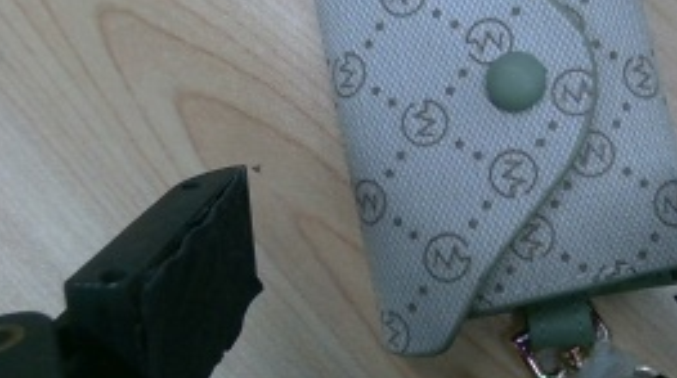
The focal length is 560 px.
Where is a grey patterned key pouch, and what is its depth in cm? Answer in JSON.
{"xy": [523, 194], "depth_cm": 9.9}
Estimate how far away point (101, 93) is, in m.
0.13
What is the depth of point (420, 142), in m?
0.10
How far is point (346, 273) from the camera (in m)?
0.12
